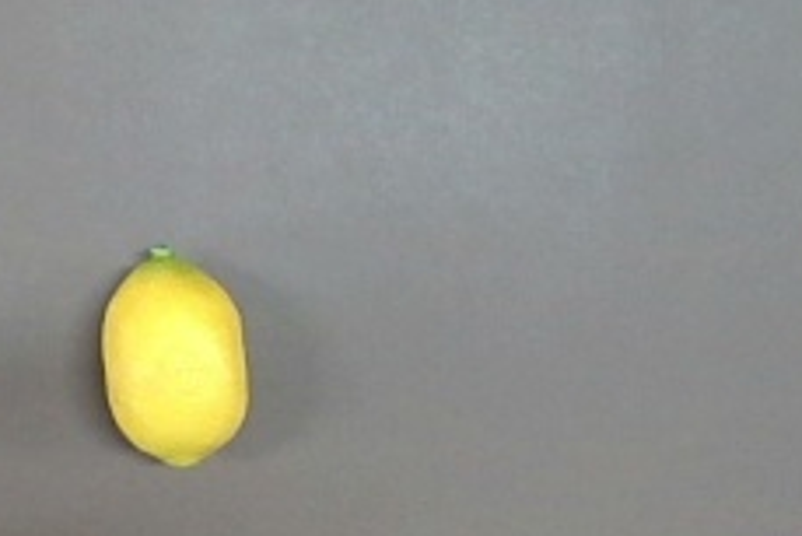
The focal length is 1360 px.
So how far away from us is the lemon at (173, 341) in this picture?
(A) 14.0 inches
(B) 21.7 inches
(B)
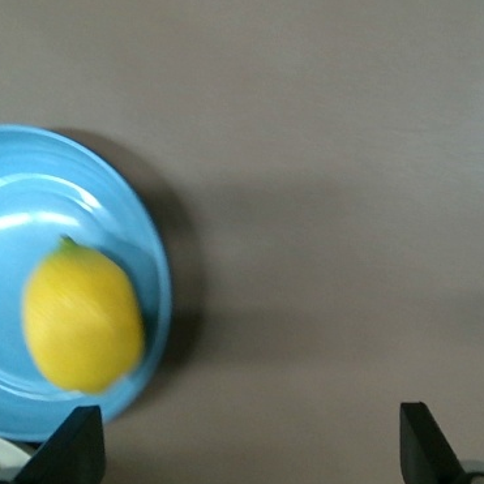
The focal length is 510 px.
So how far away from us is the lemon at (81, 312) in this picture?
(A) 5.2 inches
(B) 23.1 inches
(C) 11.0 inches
(C)
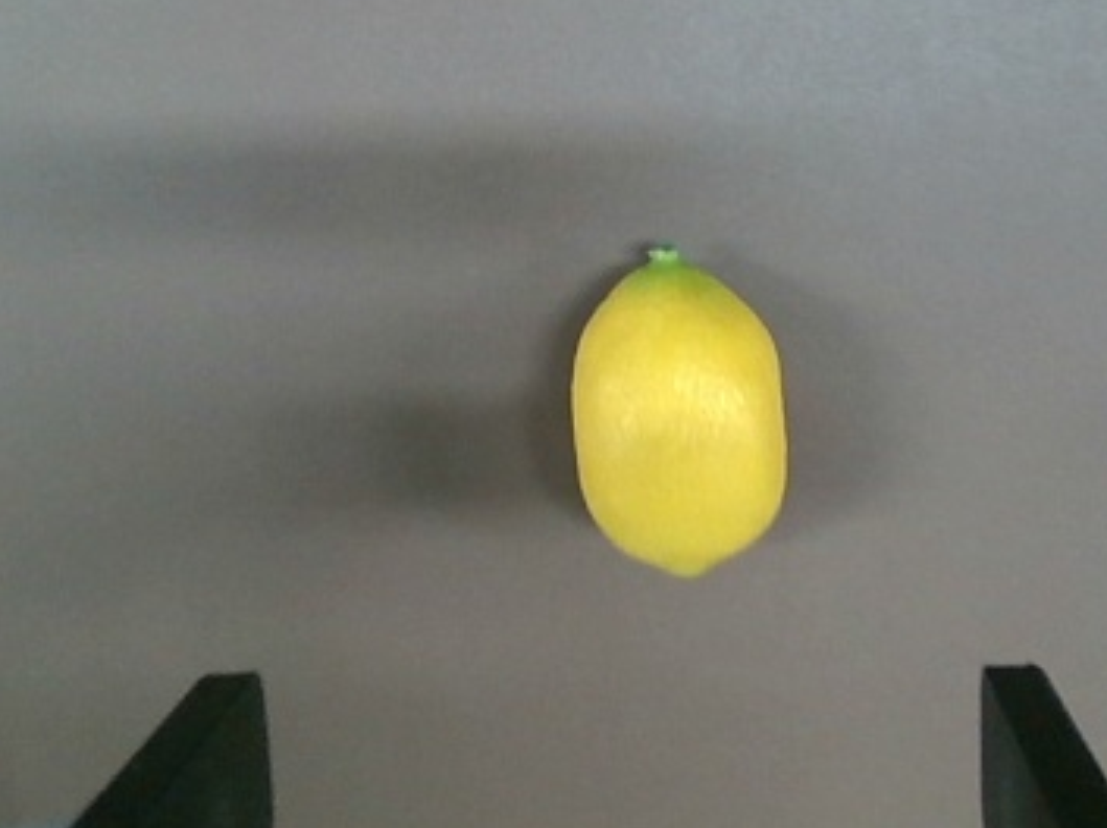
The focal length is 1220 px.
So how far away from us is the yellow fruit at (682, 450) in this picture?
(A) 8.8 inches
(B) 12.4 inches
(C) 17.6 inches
(B)
